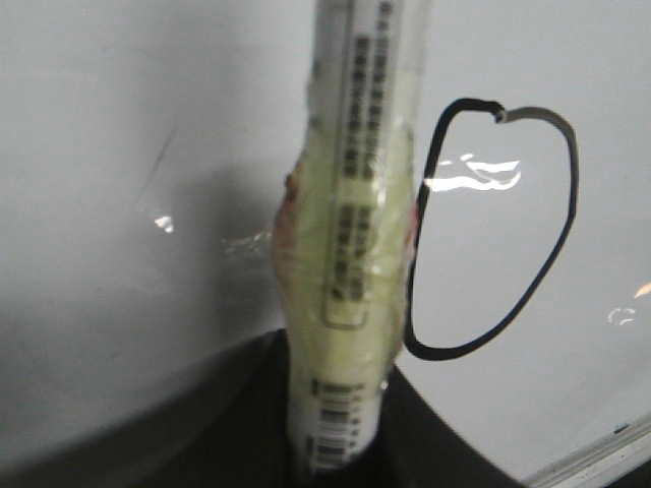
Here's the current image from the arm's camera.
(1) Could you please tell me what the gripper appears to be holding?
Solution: A pale, tube-like object with printed text
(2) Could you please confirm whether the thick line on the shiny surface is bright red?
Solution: No, the thick line is mostly black rather than bright red.
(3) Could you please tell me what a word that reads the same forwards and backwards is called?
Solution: A word that reads the same forwards and backwards is called a palindrome.
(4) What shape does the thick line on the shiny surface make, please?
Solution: It makes an uneven, rounded loop.
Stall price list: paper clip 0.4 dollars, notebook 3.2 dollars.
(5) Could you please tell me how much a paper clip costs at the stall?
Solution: A paper clip costs 0.4 dollars.
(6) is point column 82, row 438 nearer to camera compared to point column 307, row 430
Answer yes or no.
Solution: No
